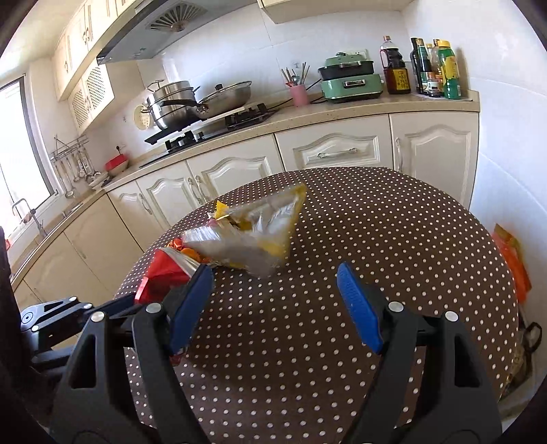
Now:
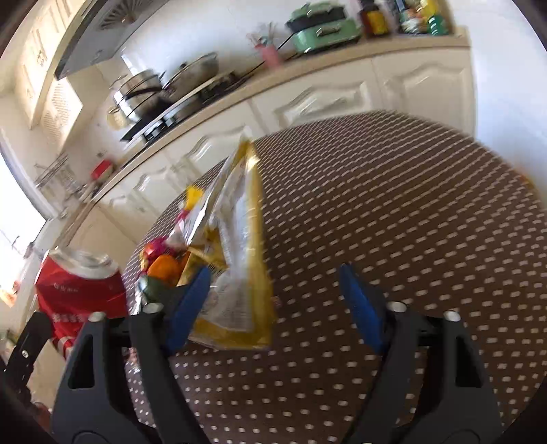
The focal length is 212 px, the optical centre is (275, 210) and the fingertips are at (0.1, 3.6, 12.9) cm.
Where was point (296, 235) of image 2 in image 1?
[302, 252]
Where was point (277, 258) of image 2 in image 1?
[285, 266]
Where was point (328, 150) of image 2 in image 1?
[338, 190]
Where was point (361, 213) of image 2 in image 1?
[356, 243]
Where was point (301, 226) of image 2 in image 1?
[306, 247]
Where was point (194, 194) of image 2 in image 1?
[221, 208]
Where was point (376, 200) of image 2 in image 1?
[369, 235]
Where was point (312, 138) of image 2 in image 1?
[326, 179]
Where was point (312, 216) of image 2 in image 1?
[316, 241]
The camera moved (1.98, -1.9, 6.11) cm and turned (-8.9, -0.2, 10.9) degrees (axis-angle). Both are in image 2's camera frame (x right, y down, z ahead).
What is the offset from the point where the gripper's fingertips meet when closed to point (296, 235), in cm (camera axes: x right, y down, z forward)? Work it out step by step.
Match in image 1: (302, 252)
Lens distortion: small
With the camera's turn undone = (302, 252) rotated by (8.9, 0.2, -10.9) degrees = (307, 213)
Disparity in y = 213 - 235 = -22 px
Pixels from centre = 213 - 210 = 3 px
Depth = (focal length × move down - pixels from centre × move ahead) / disparity = (212 × (-1.9) - 3 × 6.11) / (-22) = (-402.8 - 18.33) / (-22) = -421.13 / (-22) = 19.1 cm
Right of the camera = (x - centre x) × depth / focal length = (296 - 275) × 19.1 / 212 = 1.9 cm
Down from the camera = (y - centre y) × depth / focal length = (235 - 210) × 19.1 / 212 = 2.3 cm
From the fingertips = (right, down, depth) - fingertips = (1.9, 2.3, 19.1) - (0.1, 3.6, 12.9) = (1.8, -1.3, 6.2) cm
Between the fingers? no
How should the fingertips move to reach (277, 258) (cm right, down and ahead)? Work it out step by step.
Match in image 1: (285, 266)
Lens distortion: small
With the camera's turn undone = (285, 266) rotated by (8.9, 0.2, -10.9) degrees = (293, 229)
Disparity in y = 229 - 258 = -29 px
Pixels from centre = 229 - 210 = 19 px
Depth = (focal length × move down - pixels from centre × move ahead) / disparity = (212 × (-1.9) - 19 × 6.11) / (-29) = (-402.8 - 116.09) / (-29) = -518.89 / (-29) = 17.9 cm
Right of the camera = (x - centre x) × depth / focal length = (277 - 275) × 17.9 / 212 = 0.2 cm
Down from the camera = (y - centre y) × depth / focal length = (258 - 210) × 17.9 / 212 = 4.1 cm
From the fingertips = (right, down, depth) - fingertips = (0.2, 4.1, 17.9) - (0.1, 3.6, 12.9) = (0.1, 0.5, 5.0) cm
Between the fingers? no
